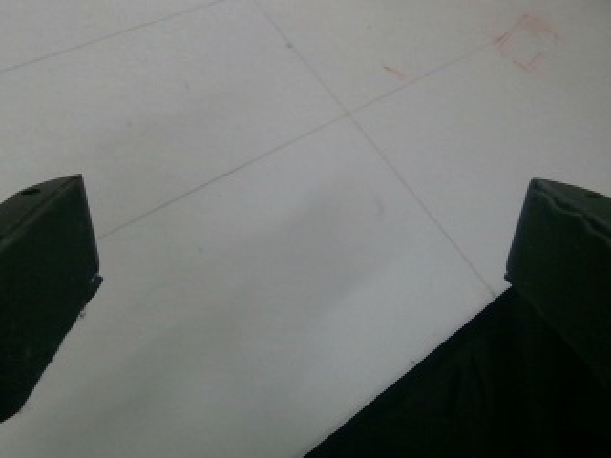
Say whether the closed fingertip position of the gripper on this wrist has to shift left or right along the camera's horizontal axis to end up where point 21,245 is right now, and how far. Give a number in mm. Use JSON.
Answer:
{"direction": "left", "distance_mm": 42}

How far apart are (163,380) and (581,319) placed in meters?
0.124

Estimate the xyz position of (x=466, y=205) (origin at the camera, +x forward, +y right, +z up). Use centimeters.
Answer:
(20.1, 7.6, 1.1)

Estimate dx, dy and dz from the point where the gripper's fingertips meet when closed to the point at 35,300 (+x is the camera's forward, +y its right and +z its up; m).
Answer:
(-0.042, -0.042, -0.017)

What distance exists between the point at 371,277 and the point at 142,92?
5.18 inches

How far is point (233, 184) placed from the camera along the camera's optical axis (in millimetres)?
177

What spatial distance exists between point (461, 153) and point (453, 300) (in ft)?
0.253

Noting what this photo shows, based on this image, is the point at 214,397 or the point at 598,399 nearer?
the point at 214,397

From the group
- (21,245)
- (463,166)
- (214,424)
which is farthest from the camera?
(463,166)

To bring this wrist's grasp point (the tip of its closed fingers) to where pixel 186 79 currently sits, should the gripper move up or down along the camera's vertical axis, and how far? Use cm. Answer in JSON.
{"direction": "up", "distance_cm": 6.7}

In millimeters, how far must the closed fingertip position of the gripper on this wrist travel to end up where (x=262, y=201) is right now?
72

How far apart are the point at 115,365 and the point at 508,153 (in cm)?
20.7

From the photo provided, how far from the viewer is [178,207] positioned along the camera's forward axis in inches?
6.60

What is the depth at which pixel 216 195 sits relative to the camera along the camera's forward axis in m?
0.173

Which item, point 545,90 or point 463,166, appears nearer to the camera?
point 463,166

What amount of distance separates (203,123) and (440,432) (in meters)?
0.160

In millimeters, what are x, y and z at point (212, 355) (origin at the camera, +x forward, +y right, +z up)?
(149, -34, -46)

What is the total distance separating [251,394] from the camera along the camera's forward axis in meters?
0.147

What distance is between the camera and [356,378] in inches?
6.21

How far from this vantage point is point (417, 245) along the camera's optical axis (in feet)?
0.613

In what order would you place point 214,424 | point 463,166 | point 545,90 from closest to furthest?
point 214,424
point 463,166
point 545,90

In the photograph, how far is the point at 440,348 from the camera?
0.170m

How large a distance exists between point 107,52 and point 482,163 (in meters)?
0.190

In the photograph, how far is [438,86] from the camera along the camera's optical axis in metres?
0.227

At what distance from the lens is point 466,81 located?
234mm

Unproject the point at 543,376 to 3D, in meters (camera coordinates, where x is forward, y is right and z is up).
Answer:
(0.173, 0.096, -0.060)

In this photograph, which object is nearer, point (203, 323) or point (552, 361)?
point (203, 323)
